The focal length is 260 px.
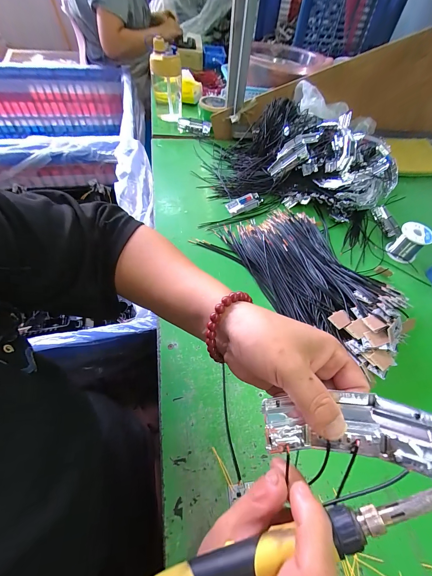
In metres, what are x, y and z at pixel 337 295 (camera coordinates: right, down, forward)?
(0.213, 0.015, 0.434)

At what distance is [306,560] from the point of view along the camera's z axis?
11.0 cm

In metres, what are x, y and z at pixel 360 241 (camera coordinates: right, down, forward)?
(0.328, -0.102, 0.566)

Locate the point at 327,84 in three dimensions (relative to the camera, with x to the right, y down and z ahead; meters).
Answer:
(0.313, -0.565, 0.726)

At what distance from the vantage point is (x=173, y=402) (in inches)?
13.84

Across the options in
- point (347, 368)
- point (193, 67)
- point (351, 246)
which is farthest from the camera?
point (193, 67)

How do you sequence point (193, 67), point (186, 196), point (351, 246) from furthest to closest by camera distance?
point (193, 67) → point (186, 196) → point (351, 246)

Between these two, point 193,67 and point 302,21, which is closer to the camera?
point 302,21

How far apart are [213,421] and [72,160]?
0.83 metres

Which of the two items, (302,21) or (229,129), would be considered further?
(302,21)

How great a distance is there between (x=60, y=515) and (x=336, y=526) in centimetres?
17.7

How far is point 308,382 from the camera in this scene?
0.16 metres

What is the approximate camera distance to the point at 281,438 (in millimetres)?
159

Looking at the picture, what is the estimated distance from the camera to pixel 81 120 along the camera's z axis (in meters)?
1.36

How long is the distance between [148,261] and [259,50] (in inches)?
43.93

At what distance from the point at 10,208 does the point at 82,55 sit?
5.228 feet

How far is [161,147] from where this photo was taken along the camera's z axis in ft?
2.48

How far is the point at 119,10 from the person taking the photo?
4.124 feet

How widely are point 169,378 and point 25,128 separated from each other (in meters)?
1.58

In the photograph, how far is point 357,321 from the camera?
391mm

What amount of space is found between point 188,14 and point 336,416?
1.92 metres

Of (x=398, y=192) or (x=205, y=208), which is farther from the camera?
(x=398, y=192)

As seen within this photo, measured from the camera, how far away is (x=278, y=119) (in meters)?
0.64
